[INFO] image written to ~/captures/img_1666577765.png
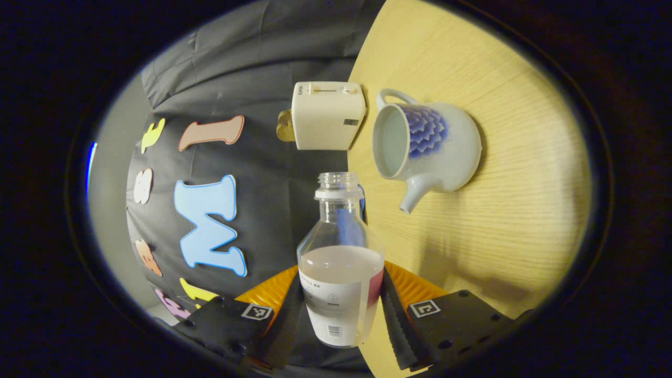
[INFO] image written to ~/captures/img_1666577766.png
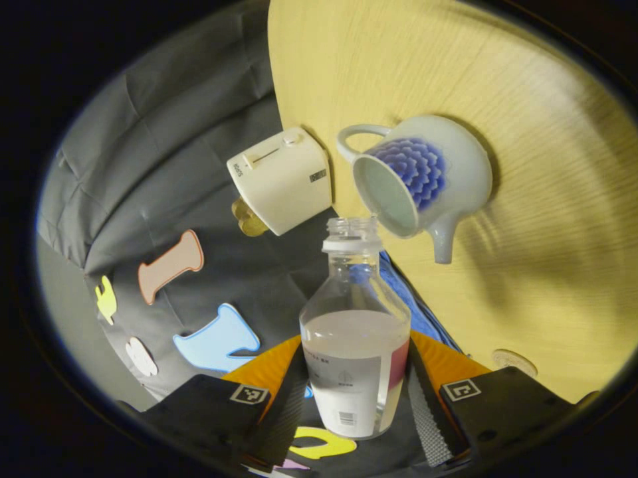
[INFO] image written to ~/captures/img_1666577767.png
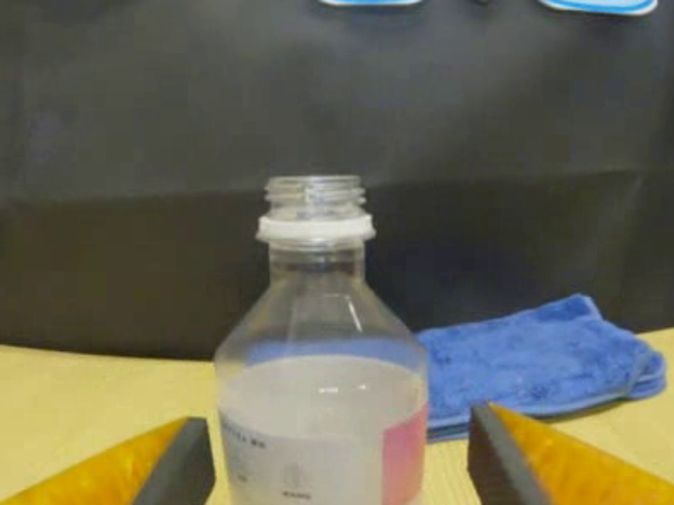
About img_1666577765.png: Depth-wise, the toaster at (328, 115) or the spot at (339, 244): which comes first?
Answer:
the spot at (339, 244)
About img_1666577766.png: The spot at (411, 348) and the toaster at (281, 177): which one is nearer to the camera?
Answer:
the spot at (411, 348)
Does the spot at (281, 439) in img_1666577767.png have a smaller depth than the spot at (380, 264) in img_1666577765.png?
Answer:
no
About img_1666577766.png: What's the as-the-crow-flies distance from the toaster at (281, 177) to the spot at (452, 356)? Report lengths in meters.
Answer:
0.325 m
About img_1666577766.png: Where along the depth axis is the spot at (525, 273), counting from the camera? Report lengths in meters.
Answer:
0.107 m
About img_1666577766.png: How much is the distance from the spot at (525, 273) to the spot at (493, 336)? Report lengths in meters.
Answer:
0.154 m
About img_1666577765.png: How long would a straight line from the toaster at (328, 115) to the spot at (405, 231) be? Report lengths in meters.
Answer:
0.282 m
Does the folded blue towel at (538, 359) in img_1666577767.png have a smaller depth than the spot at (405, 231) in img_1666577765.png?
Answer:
no
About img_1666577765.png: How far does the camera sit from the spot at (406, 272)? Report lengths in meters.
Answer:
0.106 m
